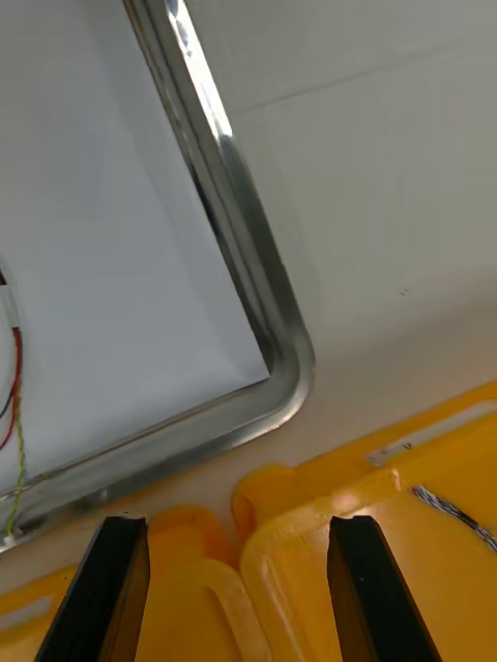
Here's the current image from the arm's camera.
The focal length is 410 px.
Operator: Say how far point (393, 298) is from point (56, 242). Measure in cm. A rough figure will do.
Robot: 21cm
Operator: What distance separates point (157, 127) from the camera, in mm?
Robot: 231mm
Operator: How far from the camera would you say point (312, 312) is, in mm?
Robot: 266mm
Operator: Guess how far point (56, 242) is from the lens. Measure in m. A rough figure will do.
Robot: 0.23m
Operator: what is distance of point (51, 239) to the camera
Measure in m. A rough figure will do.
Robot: 0.23m
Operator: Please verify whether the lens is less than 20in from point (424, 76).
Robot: yes
